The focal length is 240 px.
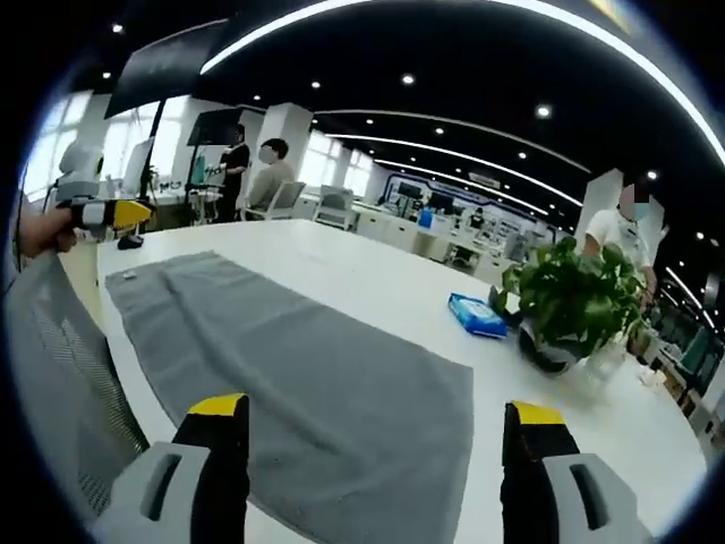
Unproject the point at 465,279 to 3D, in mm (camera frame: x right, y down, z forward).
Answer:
(410, -40, 1006)

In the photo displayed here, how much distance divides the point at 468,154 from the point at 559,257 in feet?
16.961

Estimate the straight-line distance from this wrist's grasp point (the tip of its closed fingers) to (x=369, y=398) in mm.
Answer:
158

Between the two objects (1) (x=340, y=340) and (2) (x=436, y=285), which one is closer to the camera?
(1) (x=340, y=340)

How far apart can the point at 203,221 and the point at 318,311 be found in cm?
203.7

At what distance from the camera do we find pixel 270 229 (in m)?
0.960

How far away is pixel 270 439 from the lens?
6.91 inches

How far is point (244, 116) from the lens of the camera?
3.068 meters

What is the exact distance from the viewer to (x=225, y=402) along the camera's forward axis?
82 millimetres

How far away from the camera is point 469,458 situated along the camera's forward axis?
7.80 inches

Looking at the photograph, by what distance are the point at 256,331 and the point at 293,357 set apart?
0.078 metres

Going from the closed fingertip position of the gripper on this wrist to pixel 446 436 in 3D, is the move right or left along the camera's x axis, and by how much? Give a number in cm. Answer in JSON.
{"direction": "right", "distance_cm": 7.4}

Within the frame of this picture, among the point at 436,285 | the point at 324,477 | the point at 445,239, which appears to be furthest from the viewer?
the point at 445,239

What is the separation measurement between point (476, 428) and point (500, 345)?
11.49 inches

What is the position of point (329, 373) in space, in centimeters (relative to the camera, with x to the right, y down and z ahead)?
(-5.6, 10.9, 28.8)

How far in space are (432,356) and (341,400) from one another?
0.191 metres

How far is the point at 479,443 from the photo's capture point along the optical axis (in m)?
0.219

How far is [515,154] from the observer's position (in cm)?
358.8

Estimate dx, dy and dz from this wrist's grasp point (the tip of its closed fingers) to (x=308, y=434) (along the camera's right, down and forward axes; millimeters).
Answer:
(-73, 87, 67)

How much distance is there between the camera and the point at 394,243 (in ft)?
9.340

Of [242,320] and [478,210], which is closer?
[242,320]

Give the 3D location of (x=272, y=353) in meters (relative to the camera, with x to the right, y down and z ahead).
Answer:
(-0.133, 0.086, 0.290)

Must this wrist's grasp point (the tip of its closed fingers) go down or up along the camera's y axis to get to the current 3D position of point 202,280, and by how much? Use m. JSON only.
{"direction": "up", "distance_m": 0.072}

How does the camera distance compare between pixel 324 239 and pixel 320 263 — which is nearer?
pixel 320 263

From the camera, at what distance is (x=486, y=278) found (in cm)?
259.7

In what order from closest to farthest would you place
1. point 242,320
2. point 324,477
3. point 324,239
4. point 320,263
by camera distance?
point 324,477, point 242,320, point 320,263, point 324,239

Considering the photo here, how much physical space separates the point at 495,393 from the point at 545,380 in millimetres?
172
